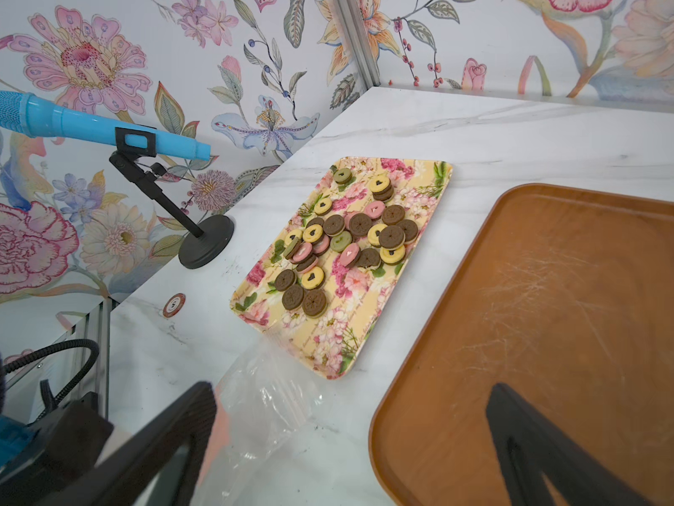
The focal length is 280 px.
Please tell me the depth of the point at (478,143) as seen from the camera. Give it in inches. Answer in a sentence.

The depth is 15.3 inches.

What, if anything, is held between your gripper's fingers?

My gripper isn't holding anything.

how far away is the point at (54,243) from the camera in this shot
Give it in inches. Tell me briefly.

About 20.1 inches.

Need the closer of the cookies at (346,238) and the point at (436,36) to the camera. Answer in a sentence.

I'd say the cookies at (346,238).

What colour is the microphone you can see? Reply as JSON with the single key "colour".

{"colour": "blue"}

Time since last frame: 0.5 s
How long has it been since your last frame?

0.5 seconds

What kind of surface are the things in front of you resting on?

A white marble-patterned tabletop

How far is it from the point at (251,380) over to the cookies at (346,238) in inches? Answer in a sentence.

I'd say 7.5 inches.

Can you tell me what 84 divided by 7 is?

84 divided by 7 is 12.

